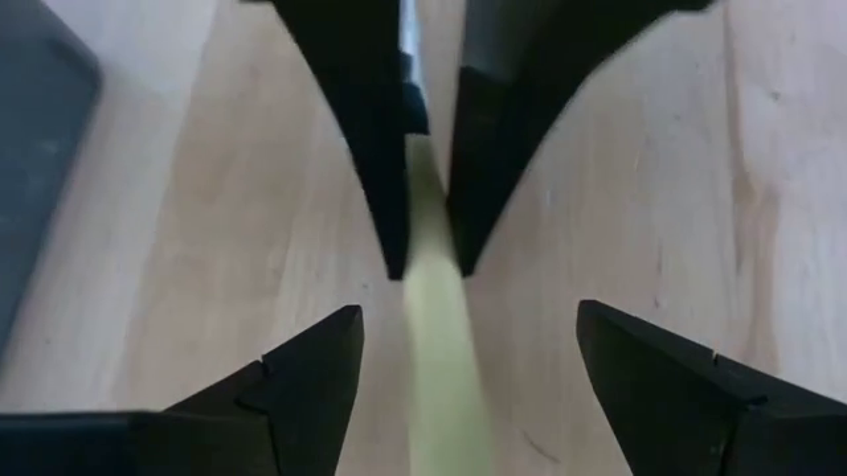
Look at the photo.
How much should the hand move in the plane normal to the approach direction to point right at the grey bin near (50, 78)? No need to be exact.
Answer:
5in to the left and 2in up.
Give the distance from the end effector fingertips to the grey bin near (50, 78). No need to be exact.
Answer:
6in.
